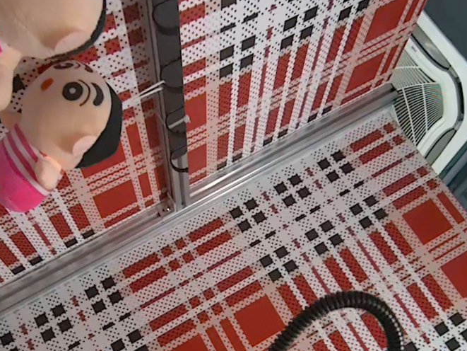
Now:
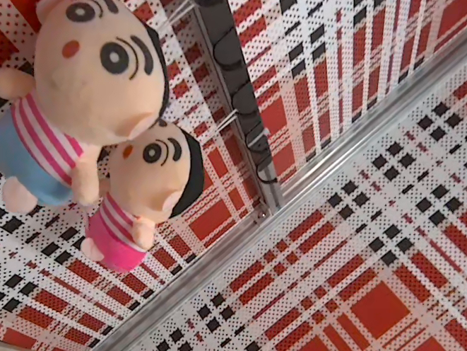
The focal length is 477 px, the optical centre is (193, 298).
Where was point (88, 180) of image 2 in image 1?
[1, 80]
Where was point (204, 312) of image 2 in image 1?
[92, 292]
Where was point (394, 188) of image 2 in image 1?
[289, 214]
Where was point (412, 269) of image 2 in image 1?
[293, 289]
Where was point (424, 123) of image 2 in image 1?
[323, 164]
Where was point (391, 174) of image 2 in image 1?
[288, 201]
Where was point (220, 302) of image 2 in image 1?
[109, 285]
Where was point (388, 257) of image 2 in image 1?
[275, 274]
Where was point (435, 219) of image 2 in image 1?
[319, 249]
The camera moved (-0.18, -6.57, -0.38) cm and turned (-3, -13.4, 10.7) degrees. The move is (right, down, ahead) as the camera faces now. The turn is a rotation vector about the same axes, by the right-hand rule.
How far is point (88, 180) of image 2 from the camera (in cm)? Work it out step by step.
Match in image 1: (1, 80)
Lens distortion: small, but non-square pixels can throw off triangulation
Estimated depth: about 41.5 cm
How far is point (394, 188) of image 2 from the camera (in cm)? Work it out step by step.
Match in image 1: (289, 214)
Lens distortion: small, but non-square pixels can throw off triangulation
Estimated depth: about 85.7 cm
